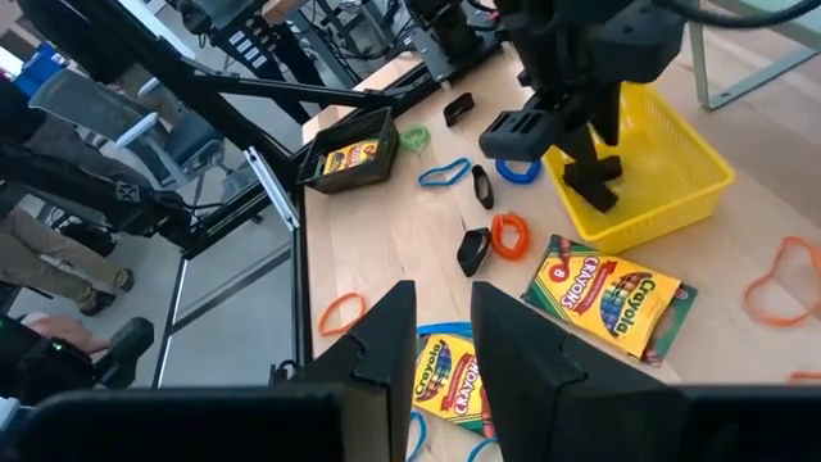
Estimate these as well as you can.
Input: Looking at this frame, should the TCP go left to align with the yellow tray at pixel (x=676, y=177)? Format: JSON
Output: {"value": false}
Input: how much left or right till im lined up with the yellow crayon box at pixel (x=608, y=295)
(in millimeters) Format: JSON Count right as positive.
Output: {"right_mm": 152}
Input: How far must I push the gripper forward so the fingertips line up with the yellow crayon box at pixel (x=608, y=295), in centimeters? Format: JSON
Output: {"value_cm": 20.2}
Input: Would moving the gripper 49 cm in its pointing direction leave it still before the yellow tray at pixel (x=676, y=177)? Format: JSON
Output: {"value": false}
